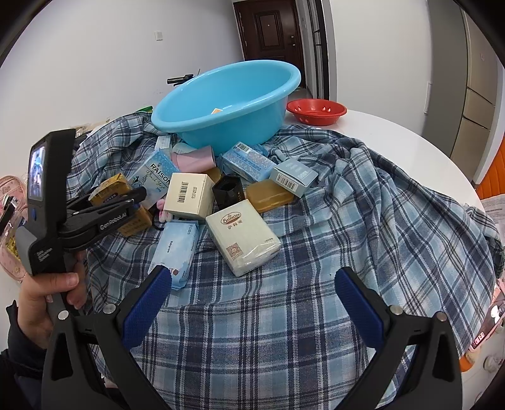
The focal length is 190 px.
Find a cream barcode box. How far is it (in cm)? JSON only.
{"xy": [189, 196], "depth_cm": 22.1}
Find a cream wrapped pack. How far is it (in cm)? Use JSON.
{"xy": [243, 239], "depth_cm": 19.1}
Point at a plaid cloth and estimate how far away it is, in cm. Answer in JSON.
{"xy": [284, 315], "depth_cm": 15.8}
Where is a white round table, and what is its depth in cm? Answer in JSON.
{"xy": [410, 148], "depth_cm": 31.9}
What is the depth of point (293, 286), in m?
0.169
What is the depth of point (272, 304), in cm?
16.6
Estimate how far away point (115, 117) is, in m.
0.749
